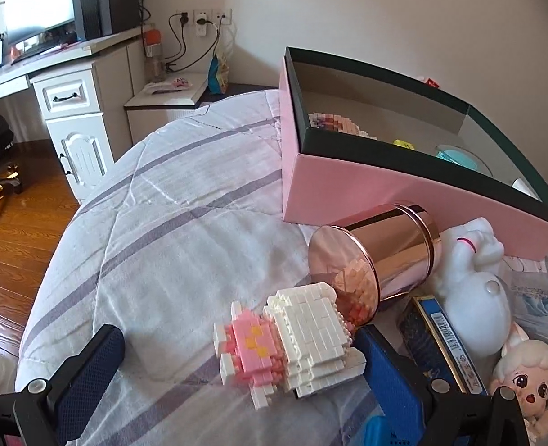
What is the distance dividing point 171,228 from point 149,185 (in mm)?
42

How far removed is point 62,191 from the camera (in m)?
1.12

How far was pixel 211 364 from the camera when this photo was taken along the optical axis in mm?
94

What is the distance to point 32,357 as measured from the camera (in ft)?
0.25

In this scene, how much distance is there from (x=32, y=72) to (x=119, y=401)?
1141 mm

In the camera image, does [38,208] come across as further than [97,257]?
Yes

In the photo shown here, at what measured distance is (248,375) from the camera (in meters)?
0.08

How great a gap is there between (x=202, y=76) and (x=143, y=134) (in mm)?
373

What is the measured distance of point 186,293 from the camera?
0.11 m

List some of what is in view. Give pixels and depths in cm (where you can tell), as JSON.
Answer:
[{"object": "blue block", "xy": [382, 441], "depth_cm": 7.3}, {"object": "copper tin", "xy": [373, 257], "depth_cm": 9.6}, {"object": "dark blue carton", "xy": [441, 341], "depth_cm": 9.4}, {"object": "white figurine", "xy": [473, 283], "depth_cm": 10.1}, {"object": "doll", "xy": [527, 383]}]

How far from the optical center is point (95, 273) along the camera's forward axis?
0.365ft

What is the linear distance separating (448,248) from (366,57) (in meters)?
1.32

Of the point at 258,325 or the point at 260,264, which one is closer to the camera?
the point at 258,325

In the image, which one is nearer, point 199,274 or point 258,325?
point 258,325

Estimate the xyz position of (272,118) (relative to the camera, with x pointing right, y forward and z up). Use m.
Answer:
(0.001, 0.248, 0.098)

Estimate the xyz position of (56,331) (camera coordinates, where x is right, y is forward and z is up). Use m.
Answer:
(-0.095, 0.087, -0.047)

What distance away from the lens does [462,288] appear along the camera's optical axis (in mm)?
104

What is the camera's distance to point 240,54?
111.2cm
